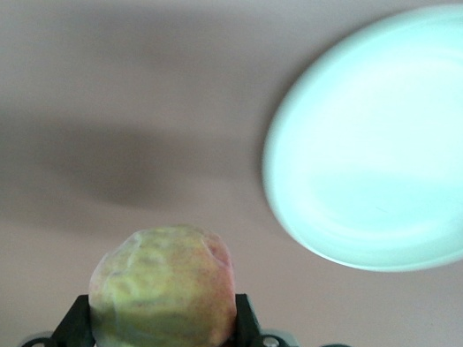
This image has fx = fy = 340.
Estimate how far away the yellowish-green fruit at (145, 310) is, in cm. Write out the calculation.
True size ≈ 5.9 cm
Edges: (91, 311), (235, 309)
Apparent size = √((235 - 91)² + (311 - 309)²) = 144 px
Distance = focal length × true size / apparent size = 340 × 5.9 / 144 = 13.9 cm
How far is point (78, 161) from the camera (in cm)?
33.4
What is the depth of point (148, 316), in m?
0.130
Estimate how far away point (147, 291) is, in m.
0.133
